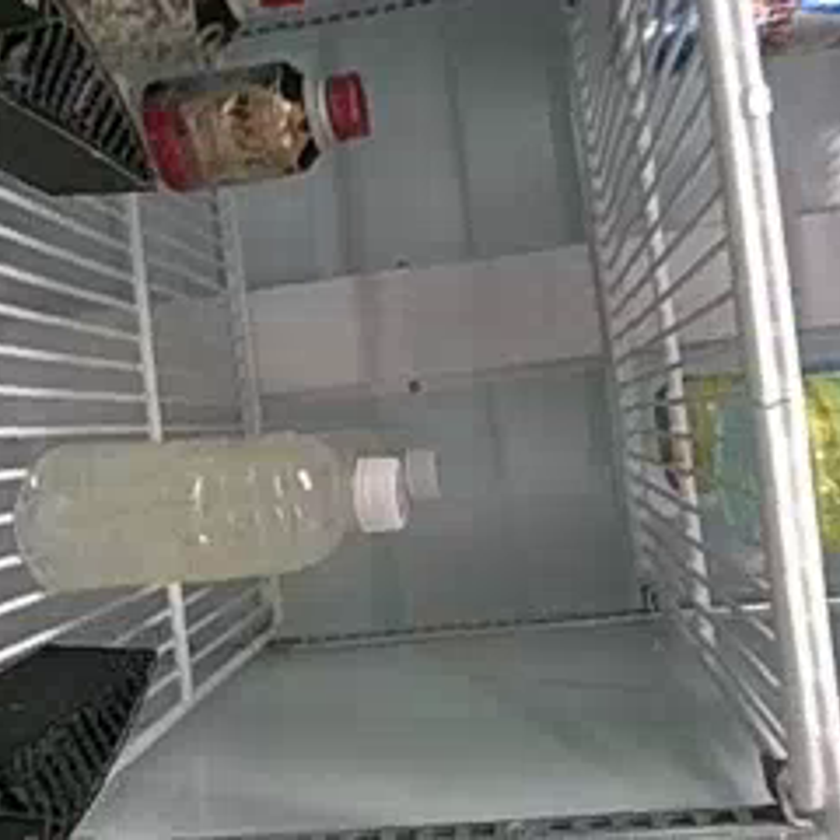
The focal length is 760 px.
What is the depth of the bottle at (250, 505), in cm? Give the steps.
Real span: about 15.9 cm
Edge pixels: (15, 521), (406, 495)
Apparent span = sqrt((406 - 15)^2 + (521 - 495)^2) = 392 px
Distance = focal length * real span / apparent span = 760 * 15.9 / 392 = 30.8 cm
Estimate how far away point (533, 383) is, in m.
0.58
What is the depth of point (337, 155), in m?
0.60
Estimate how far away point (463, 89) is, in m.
0.59
